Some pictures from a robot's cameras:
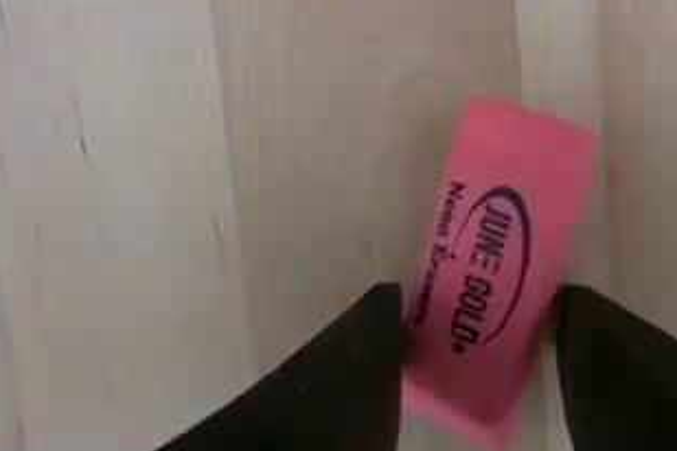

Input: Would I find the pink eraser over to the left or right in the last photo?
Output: right
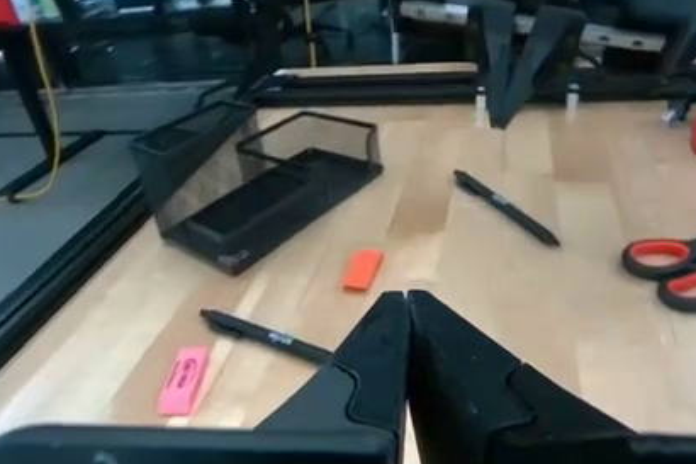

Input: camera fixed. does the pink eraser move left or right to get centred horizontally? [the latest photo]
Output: right
